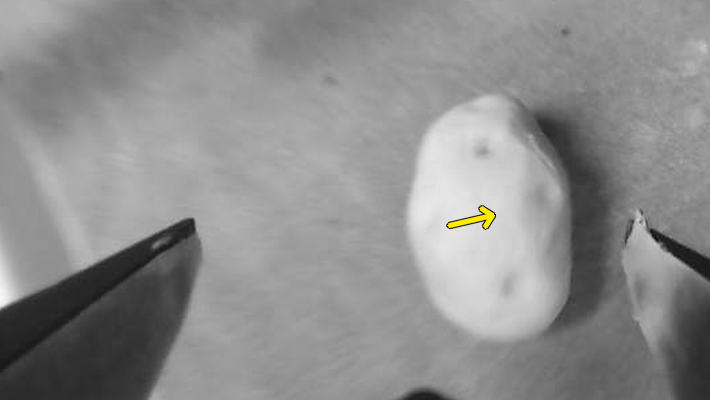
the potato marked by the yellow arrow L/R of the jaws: right
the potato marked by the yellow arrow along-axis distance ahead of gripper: 7.0cm
